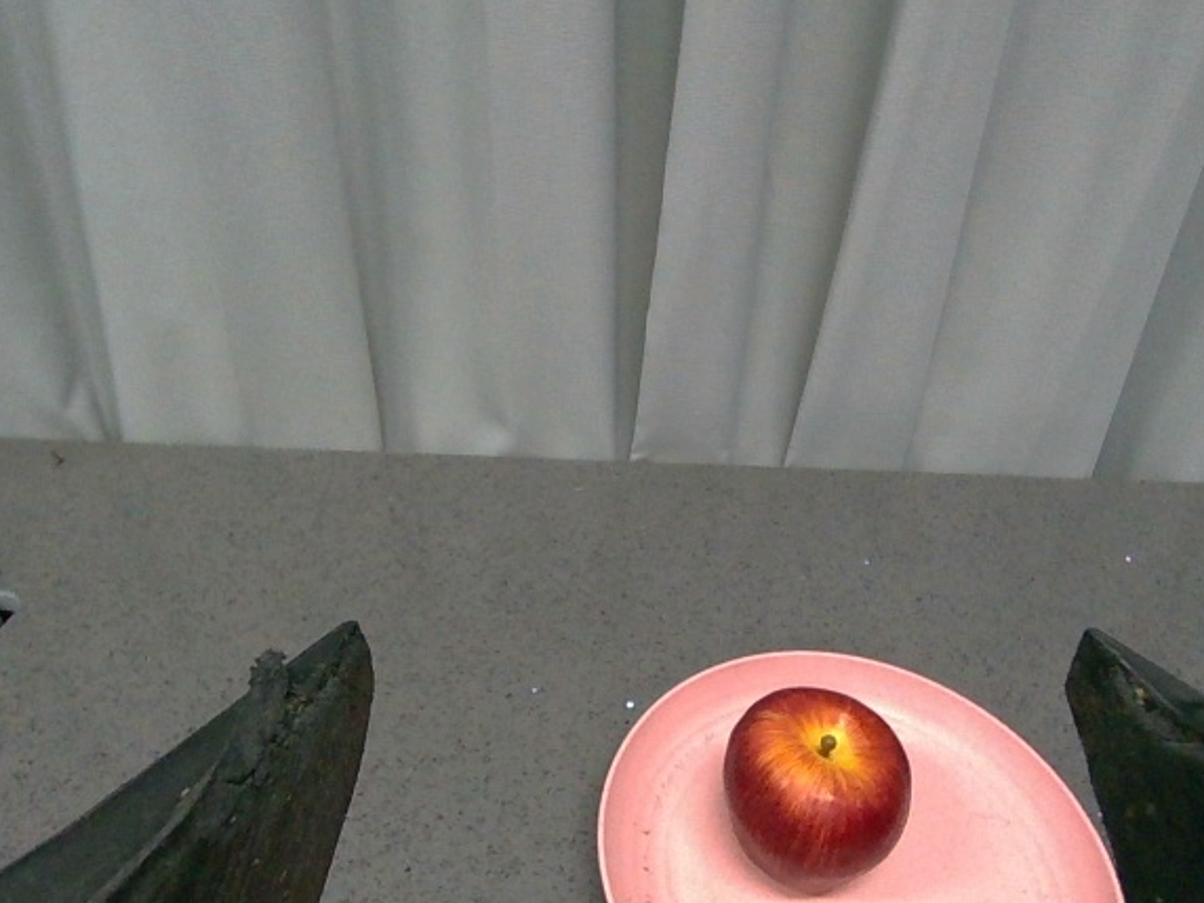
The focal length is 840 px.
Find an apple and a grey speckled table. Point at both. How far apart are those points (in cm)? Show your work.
Apple: pixel (817, 784), depth ~ 33.9 cm
Grey speckled table: pixel (493, 563), depth ~ 56.5 cm
Gap across the image ~ 18.4 cm
Depth gap = 56.5 - 33.9 = 22.6 cm
Distance = sqrt(gap across the image**2 + depth gap**2) = sqrt(18.4**2 + 22.6**2) = 29.1 cm
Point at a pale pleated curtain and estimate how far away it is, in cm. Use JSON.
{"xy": [493, 194], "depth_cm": 57.0}
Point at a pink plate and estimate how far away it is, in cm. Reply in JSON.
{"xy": [670, 878], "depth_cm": 36.9}
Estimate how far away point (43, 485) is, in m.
0.612
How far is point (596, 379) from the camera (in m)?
0.646
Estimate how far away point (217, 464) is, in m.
0.648
